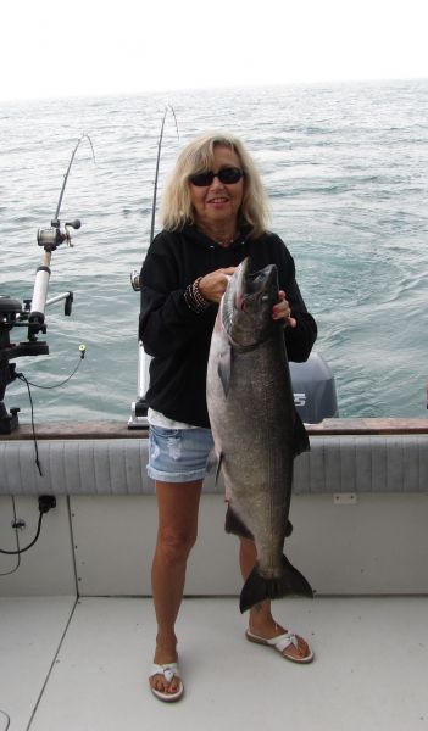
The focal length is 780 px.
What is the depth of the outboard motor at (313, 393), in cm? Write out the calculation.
Endpoints: (311, 354), (320, 422)
Actual span ≈ 33.8 cm
Span in pixels = √((320 - 311)² + (422 - 354)²) = 69 px
Distance from the camera = focal length × actual span / span in pixels = 780 × 33.8 / 69 = 382.1 cm
